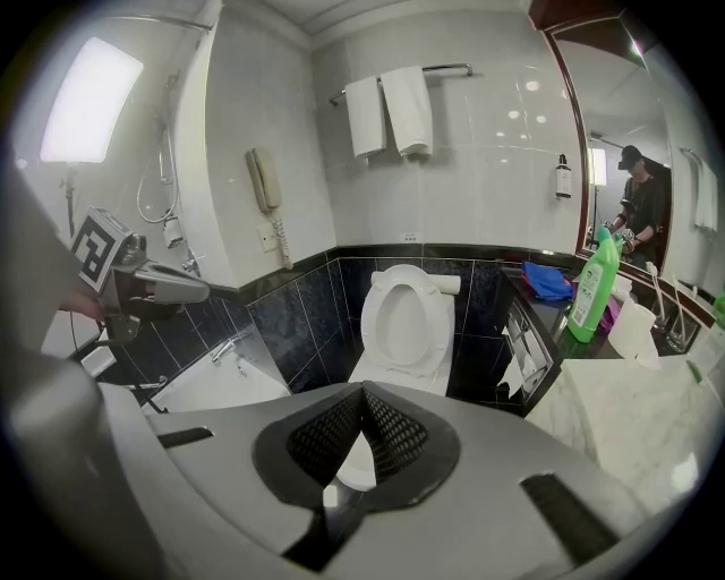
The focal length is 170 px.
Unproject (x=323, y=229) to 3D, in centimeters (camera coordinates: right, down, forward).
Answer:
(-20.5, -31.2, 81.8)

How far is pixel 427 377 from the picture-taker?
66.2 centimetres

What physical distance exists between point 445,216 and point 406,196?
0.624 feet

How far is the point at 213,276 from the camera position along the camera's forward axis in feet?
1.745

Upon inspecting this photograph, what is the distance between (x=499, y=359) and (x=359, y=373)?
802 millimetres

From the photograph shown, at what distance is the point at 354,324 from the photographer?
3.744 feet

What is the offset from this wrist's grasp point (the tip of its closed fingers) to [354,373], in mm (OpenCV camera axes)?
(-42, 337, 664)

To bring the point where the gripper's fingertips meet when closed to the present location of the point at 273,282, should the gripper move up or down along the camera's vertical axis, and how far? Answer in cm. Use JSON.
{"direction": "up", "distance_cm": 8.6}

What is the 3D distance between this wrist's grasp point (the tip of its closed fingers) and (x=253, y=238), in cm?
57.4

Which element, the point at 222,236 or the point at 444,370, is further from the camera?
the point at 444,370

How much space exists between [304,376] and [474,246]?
3.215ft

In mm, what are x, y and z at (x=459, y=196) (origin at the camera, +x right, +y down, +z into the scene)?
(383, -384, 587)

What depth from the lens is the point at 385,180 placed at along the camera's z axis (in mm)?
676

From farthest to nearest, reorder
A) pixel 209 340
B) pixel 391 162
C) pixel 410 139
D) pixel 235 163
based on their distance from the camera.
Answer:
pixel 209 340, pixel 391 162, pixel 410 139, pixel 235 163

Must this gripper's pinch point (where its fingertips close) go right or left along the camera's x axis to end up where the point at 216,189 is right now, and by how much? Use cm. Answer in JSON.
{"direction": "left", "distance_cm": 41.6}

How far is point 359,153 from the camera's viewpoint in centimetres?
57.8

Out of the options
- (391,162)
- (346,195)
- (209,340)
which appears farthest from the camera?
(209,340)

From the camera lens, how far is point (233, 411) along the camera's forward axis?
0.178 feet

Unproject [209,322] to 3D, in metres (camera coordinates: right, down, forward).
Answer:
(-0.988, 0.195, 0.861)

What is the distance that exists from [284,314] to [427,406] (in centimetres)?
67.5

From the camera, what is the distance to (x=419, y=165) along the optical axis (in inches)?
23.39

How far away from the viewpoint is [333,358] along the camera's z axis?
38.90 inches

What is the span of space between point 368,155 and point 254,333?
0.832 metres

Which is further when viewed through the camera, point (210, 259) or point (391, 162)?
point (391, 162)

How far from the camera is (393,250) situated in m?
0.803

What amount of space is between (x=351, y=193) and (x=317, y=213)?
0.629ft

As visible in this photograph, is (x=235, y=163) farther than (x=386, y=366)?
No
